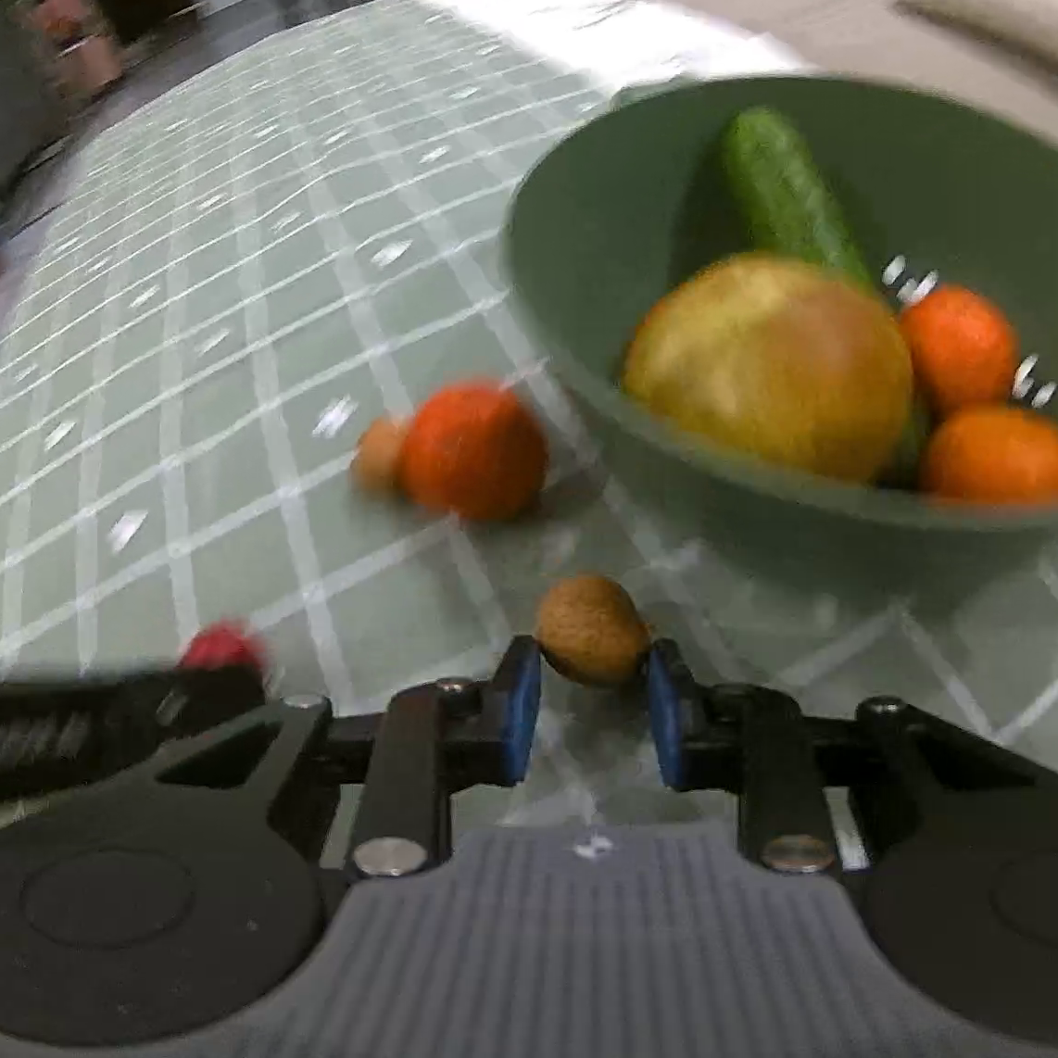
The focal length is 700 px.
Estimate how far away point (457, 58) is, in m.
0.49
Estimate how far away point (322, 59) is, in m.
0.57
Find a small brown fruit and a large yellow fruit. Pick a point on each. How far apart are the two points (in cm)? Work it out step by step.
Small brown fruit: at (590, 627), depth ≈ 13.8 cm
Large yellow fruit: at (768, 367), depth ≈ 12.7 cm
Difference across the image ≈ 6.1 cm
Depth difference = 13.8 − 12.7 = 1.1 cm
Total distance = √(difference across the image² + depth difference²) = √(6.1² + 1.1²) = 6.2 cm
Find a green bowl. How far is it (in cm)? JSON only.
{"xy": [791, 505], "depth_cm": 11.1}
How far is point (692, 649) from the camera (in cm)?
17.8
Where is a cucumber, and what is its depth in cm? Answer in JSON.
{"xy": [786, 201], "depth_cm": 19.7}
